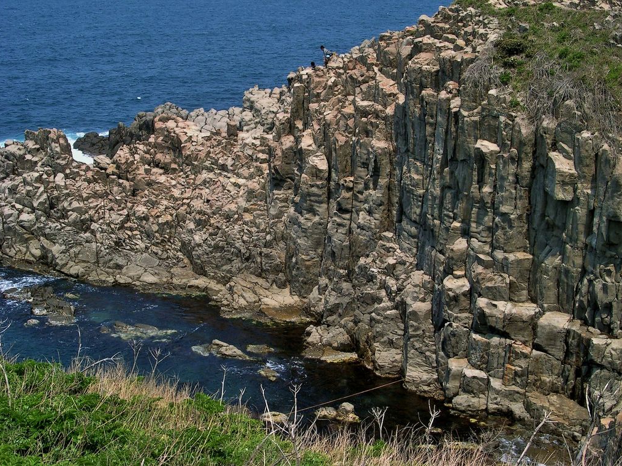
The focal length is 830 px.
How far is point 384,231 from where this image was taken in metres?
52.5

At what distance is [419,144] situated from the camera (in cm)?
4953

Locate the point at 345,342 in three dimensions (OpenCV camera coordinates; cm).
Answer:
(212, 678, 5134)

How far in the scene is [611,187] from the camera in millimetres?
39182

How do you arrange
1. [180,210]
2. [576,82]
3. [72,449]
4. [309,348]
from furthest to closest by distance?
[180,210] > [309,348] > [576,82] > [72,449]

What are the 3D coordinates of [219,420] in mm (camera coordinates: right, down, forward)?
(-3653, 7451, 33033)

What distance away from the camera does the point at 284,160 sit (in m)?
59.2

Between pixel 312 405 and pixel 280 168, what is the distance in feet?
64.6

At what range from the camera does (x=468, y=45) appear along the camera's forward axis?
50.7 m

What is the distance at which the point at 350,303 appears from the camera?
53.0 meters

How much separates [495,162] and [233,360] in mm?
19714

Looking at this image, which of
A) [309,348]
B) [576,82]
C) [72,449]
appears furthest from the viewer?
[309,348]

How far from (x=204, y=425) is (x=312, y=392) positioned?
15.5 meters

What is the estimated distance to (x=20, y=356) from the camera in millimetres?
50850

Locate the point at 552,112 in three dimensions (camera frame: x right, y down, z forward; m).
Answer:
(12.34, -6.17, 42.50)

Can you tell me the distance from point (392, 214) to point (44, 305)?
82.9 feet

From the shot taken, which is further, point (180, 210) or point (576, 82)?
point (180, 210)

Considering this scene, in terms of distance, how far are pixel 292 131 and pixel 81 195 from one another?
17565 millimetres

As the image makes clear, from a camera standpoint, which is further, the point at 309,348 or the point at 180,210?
the point at 180,210

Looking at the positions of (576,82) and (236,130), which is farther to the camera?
(236,130)

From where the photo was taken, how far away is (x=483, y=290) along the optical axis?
4434 cm

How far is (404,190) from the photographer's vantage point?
2003 inches

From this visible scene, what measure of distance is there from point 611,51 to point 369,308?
2039 centimetres
